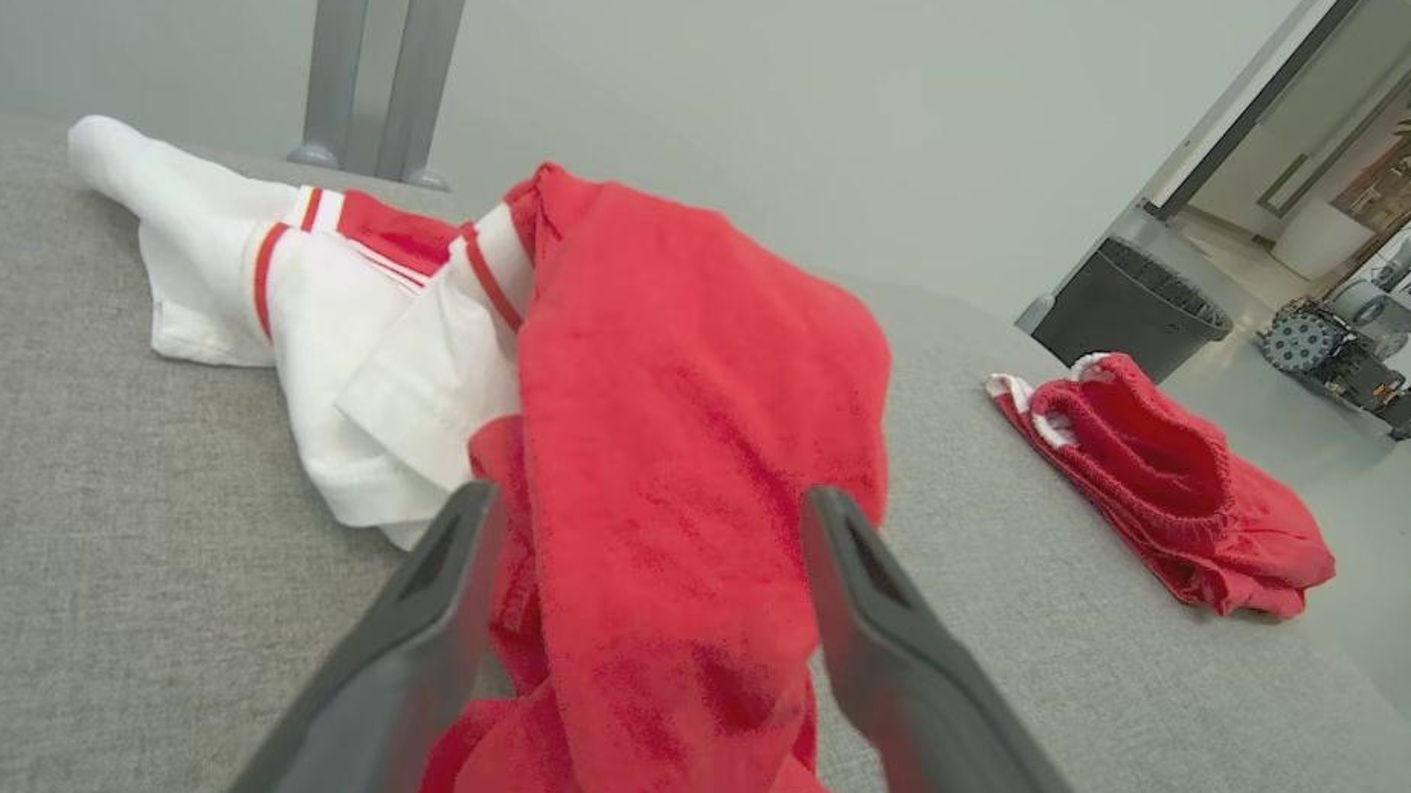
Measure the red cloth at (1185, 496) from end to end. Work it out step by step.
Actual size ~ 17.3 cm
Edge pixels: (1067, 378), (1300, 611)
Size in the image = sqrt((1300 - 1067)**2 + (611 - 378)**2) = 330 px
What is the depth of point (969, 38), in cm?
70.7
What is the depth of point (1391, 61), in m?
3.104
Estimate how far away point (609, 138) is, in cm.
66.4
